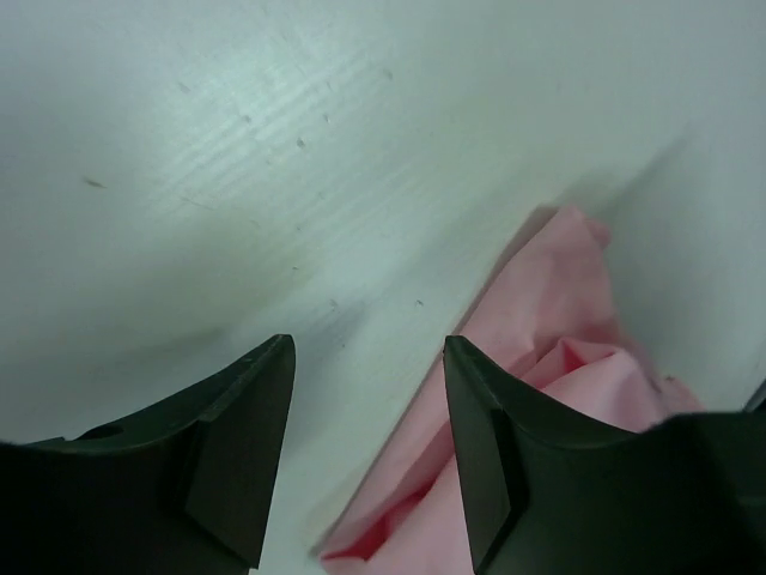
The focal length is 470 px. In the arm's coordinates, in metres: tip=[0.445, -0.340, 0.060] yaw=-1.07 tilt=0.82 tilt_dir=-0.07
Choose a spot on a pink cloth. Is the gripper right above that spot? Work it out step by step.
Pink cloth: at (543, 320)
Going straight down, the gripper lands at: (321, 317)
Offset right in the image ≈ 0.102 m
Offset up in the image ≈ -0.011 m
Image right, in the arm's axes = (cos(yaw), sin(yaw)) = (cos(-1.07), sin(-1.07)) = (0.480, -0.877)
Image up, in the arm's axes = (-sin(yaw), cos(yaw)) = (0.877, 0.480)
Move = offset right * image right + offset up * image up = 0.102 * (0.480, -0.877) + (-0.011) * (0.877, 0.480) = (0.039, -0.095) m
Goal = tip + move = (0.445, -0.340) + (0.039, -0.095) = (0.484, -0.435) m
Length of the move = sqrt(0.039^2 + (-0.095)^2) = 0.103 m
Lined up (within 0.02 m)? 0.103 >= 0.02, so no
